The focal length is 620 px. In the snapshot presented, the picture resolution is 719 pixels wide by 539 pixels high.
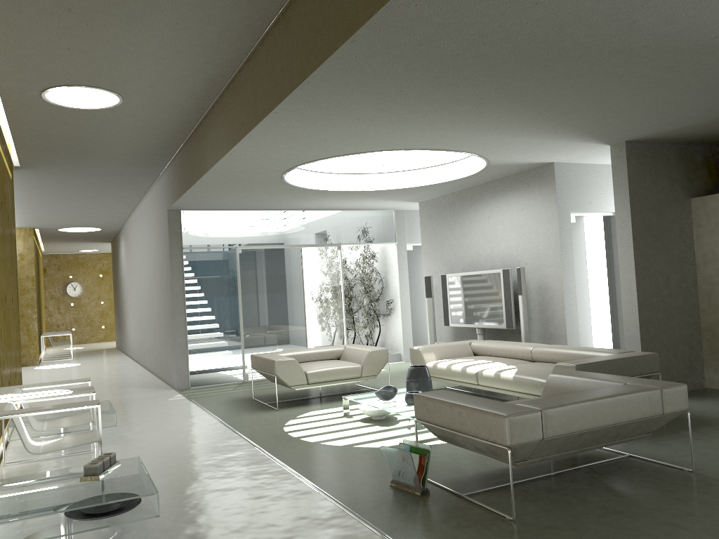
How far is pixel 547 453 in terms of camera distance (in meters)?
3.66

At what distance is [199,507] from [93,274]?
68.3ft

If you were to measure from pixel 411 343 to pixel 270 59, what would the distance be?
23.6ft

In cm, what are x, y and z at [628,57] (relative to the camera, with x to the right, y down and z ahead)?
(174, -137, 403)

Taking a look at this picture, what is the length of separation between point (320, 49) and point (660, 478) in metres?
3.43

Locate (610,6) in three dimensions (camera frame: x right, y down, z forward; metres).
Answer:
(1.31, -1.37, 3.24)

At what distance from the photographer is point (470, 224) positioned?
9046 millimetres

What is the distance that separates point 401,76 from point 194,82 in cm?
242

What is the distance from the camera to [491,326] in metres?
8.32

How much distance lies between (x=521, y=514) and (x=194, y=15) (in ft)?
12.7

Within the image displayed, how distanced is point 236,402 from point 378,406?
2.60m

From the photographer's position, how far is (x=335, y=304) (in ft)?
34.2

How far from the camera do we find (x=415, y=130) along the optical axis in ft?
18.3

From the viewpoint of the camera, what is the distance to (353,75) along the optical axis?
13.2ft

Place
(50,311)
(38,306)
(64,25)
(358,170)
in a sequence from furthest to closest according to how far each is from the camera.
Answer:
(50,311) > (38,306) > (358,170) > (64,25)

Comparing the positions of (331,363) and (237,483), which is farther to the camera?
(331,363)

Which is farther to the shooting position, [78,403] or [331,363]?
[331,363]

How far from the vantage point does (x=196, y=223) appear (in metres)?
9.55

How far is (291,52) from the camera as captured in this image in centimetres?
428

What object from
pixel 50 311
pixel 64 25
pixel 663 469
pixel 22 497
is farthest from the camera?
pixel 50 311

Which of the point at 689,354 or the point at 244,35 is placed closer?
the point at 244,35

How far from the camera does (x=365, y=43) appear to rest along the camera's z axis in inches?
139

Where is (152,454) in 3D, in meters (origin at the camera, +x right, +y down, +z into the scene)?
(-1.80, 1.60, 5.40)
